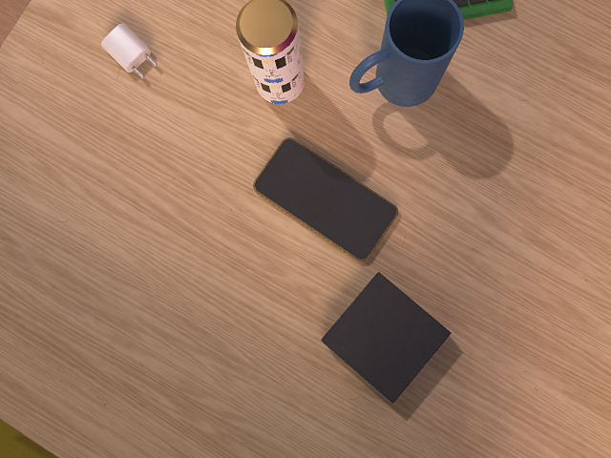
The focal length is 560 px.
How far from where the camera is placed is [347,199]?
0.583 metres

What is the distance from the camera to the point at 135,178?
0.604 meters

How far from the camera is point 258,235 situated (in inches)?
23.27

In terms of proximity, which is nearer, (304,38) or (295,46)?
(295,46)

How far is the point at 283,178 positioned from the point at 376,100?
5.16 inches

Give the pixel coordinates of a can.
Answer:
(272, 49)

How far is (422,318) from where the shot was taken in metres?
0.547

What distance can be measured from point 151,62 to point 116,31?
1.95 inches

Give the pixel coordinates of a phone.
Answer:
(326, 198)

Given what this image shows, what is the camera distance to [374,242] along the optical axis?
1.891 feet

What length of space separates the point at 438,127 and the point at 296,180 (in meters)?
0.160

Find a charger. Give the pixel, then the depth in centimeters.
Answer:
[127,49], 60.3 centimeters

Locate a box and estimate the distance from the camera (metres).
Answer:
(386, 337), 0.546 metres

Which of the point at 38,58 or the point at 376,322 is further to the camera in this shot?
the point at 38,58

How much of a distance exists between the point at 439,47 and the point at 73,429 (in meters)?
0.537

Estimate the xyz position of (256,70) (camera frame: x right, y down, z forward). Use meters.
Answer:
(-0.045, -0.146, 0.520)

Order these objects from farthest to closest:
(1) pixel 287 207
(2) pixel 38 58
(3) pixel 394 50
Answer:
1. (2) pixel 38 58
2. (1) pixel 287 207
3. (3) pixel 394 50

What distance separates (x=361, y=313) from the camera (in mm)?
550

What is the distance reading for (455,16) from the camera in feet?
1.626

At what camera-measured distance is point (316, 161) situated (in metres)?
0.589

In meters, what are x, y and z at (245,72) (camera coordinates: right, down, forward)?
(-0.065, -0.169, 0.612)
